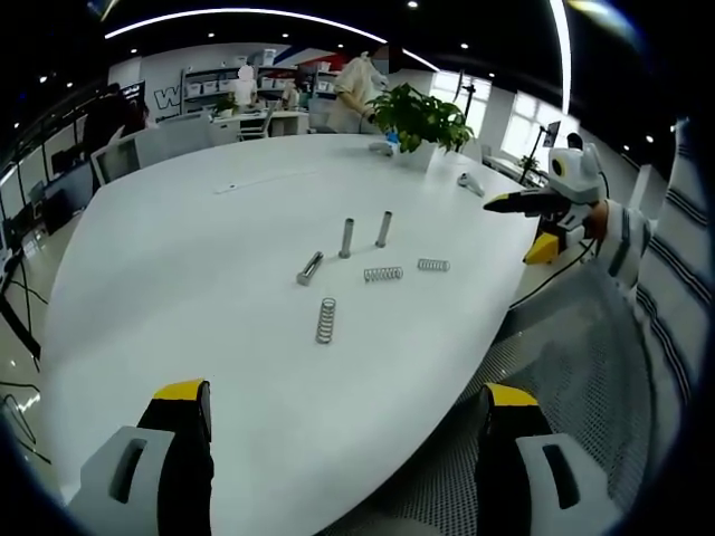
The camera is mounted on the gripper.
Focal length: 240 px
Say whether the potted plant at (423, 115) is located less than 50 inches from the camera that shot this. Answer in JSON.
=> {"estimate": true}
how far apart the potted plant at (423, 115) and the surface at (445, 102)
(in inches) A rough figure will do. Answer in JSON.
=> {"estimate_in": 4}
Relative to the camera, is the surface at (445, 102) farther off than the surface at (346, 307)? Answer in JSON.
=> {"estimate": true}
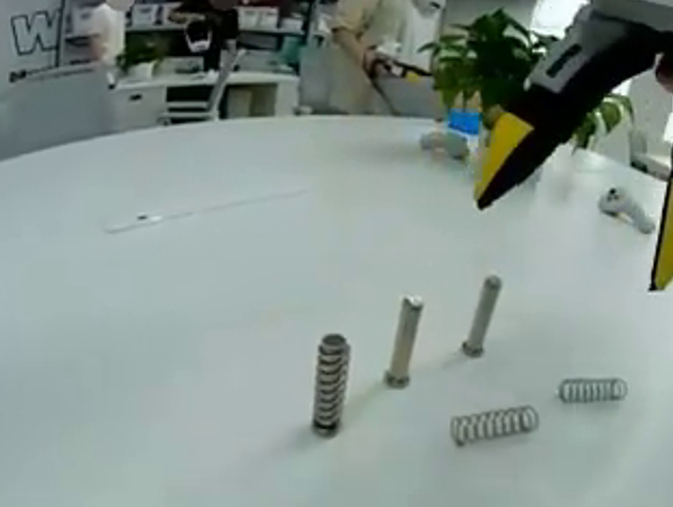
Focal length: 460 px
Say whether the surface at (98, 419) is located less than 19 inches from the camera that shot this. Answer in JSON.
=> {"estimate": true}
how far apart the surface at (98, 419) and the spring at (330, 384)
(in inches) A rough figure will do. Answer in JSON.
=> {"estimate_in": 5}
Relative to the camera, is the spring at (330, 384) farther off than the bare pin at (403, 341)? Answer in JSON.
=> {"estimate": false}
